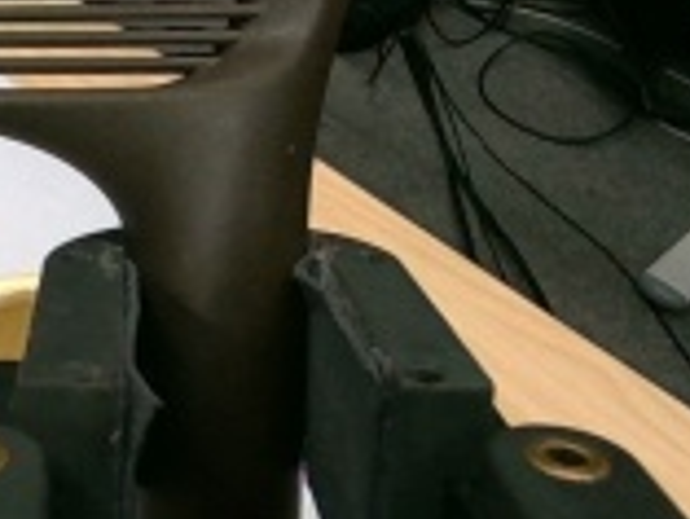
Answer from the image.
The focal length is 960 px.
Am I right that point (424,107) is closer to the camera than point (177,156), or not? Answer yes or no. No
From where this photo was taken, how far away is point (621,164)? 1615 mm
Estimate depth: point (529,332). 436 mm
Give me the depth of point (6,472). 63 mm
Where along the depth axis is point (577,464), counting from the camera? 74 mm
